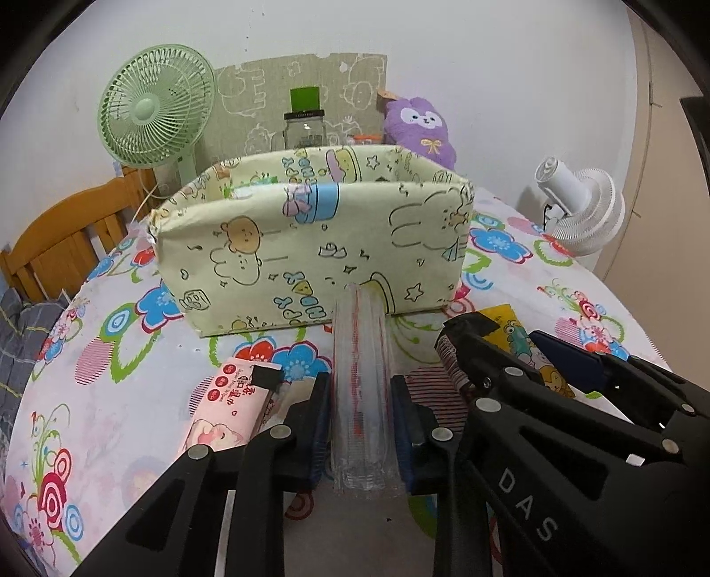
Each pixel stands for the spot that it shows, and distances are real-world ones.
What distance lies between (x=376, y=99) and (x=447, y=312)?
0.537 meters

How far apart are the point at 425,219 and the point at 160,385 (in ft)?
0.662

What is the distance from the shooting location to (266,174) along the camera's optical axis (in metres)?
0.235

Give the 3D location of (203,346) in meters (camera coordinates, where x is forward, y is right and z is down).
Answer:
(0.176, -0.112, 0.027)

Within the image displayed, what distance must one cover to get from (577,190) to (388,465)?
0.772m

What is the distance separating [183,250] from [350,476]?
0.458ft

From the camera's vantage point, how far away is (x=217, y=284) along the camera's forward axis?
147 mm

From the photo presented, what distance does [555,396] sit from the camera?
6.1 centimetres

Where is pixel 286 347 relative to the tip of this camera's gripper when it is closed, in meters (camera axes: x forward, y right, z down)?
(0.045, -0.047, -0.010)

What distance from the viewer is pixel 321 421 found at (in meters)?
0.083

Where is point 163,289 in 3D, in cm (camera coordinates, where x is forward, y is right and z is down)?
(22.8, -20.0, -2.1)

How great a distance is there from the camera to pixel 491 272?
0.239 metres

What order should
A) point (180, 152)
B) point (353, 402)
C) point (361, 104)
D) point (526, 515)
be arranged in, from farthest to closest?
point (361, 104) > point (180, 152) > point (353, 402) > point (526, 515)

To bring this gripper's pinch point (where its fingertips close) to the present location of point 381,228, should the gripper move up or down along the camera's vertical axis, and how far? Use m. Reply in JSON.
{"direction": "up", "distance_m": 0.078}

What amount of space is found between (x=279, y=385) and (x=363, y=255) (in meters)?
0.088

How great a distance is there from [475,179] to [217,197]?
2.182 ft

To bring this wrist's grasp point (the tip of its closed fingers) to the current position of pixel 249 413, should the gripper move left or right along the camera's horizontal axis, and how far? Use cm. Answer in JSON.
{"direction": "left", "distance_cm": 5.7}

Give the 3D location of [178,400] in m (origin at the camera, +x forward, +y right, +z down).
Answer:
(0.142, -0.116, 0.058)

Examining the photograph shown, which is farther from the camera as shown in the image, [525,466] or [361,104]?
[361,104]

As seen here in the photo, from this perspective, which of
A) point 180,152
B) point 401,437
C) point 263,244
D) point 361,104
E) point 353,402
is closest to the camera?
point 401,437

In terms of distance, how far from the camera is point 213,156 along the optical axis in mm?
479

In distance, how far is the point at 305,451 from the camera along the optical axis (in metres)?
0.070

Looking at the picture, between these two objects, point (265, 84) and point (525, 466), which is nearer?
point (525, 466)

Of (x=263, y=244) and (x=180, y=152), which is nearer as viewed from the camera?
(x=263, y=244)

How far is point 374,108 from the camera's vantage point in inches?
18.98

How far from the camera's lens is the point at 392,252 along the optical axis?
15.3cm

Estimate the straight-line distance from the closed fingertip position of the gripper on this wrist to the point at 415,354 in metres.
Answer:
0.055
